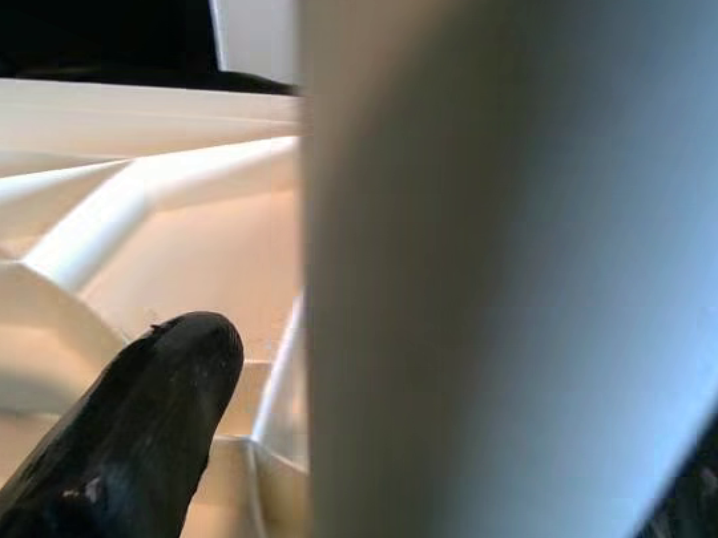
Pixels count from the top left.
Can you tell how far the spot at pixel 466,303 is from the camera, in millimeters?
~50 mm.

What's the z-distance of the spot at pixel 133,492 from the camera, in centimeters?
~6.1 cm.

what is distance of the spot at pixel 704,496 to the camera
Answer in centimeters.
~6.0 cm.

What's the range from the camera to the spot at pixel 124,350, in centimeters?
~8.0 cm.

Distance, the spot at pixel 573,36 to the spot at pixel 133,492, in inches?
~2.5 in.

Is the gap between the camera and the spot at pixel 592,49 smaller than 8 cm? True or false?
True.

